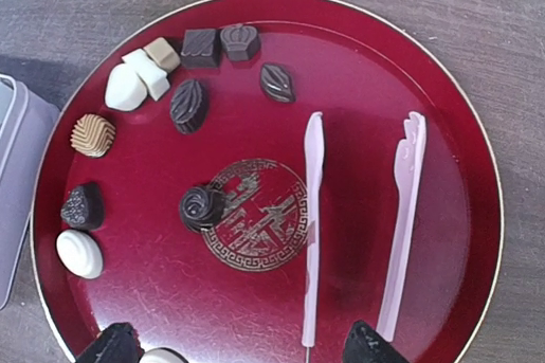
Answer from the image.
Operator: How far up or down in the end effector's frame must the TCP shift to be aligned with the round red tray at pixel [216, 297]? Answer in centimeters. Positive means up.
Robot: -7.8
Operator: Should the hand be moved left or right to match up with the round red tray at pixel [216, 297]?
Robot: left
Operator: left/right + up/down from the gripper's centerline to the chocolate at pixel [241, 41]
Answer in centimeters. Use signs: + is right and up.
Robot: 0.5, 5.9
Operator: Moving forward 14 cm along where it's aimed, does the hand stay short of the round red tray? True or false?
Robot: false
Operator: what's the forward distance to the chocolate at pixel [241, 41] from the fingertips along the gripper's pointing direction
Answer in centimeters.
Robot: 18.5
